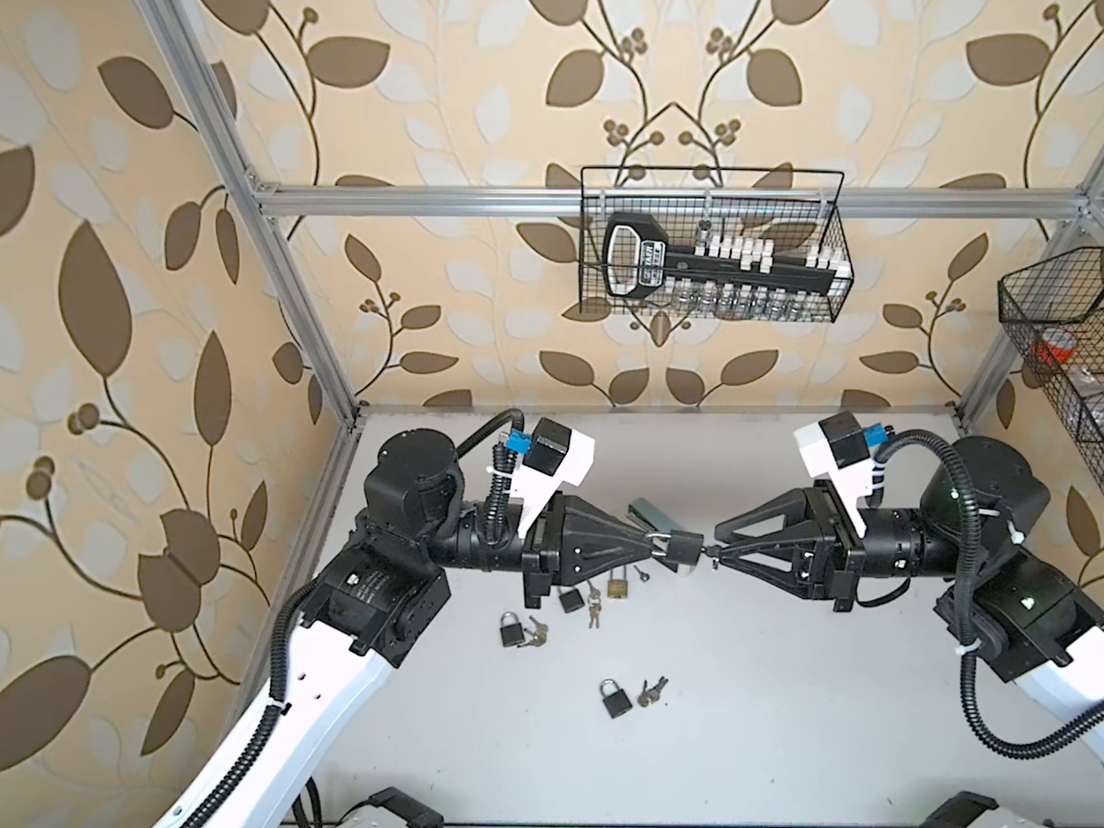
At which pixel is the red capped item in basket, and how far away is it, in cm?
(1054, 347), 89.8 cm
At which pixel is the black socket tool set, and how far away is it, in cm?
(638, 256), 85.8 cm
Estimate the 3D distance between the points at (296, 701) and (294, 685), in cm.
1.2
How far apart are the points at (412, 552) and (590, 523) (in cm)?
14.0
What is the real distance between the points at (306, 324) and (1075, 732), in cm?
115.3
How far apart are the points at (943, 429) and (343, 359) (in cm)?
110.7
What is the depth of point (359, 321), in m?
1.124
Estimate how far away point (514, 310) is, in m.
1.096
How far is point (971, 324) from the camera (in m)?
1.113
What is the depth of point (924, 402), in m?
1.253
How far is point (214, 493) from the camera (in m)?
0.871
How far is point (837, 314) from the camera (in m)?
0.903
